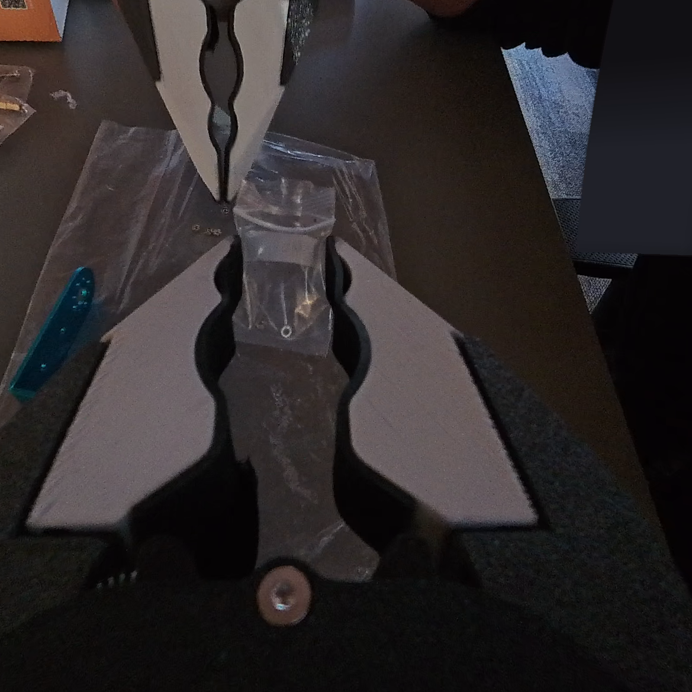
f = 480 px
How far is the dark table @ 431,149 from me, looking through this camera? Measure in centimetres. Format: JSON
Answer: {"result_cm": 31.5}
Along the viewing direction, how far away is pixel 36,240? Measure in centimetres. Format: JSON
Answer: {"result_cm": 21.6}
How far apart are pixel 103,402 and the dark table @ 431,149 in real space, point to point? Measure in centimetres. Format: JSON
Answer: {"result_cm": 29.5}
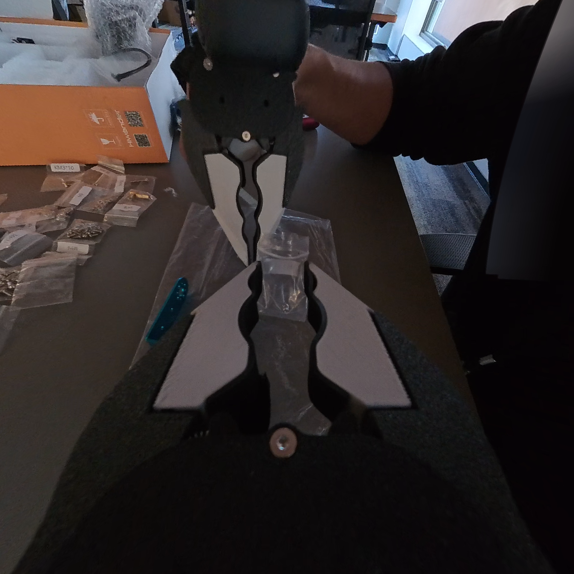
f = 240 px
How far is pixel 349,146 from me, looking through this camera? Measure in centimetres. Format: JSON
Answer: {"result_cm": 41.9}
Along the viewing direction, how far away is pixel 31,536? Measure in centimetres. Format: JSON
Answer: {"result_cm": 12.9}
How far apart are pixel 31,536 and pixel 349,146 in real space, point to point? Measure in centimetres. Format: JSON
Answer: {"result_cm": 53.6}
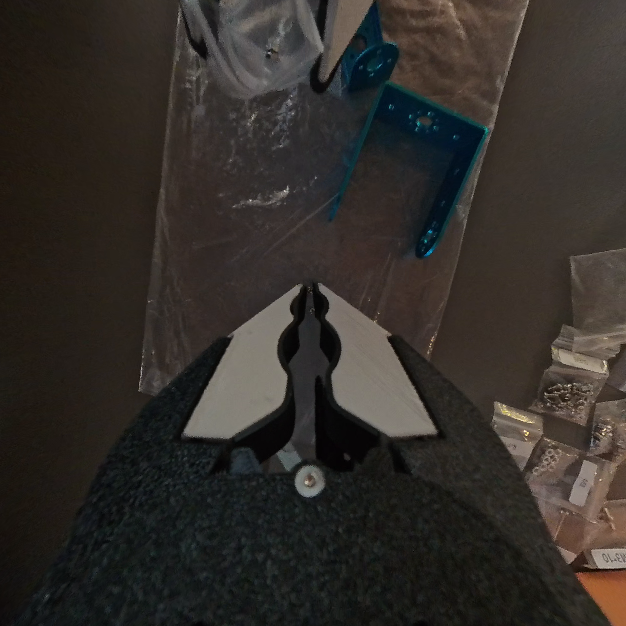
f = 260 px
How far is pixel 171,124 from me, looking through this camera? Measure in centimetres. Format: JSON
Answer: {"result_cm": 14.2}
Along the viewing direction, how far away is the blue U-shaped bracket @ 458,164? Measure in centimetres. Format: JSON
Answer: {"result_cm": 14.2}
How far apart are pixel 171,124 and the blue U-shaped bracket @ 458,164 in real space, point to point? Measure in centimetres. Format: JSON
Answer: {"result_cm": 15.6}
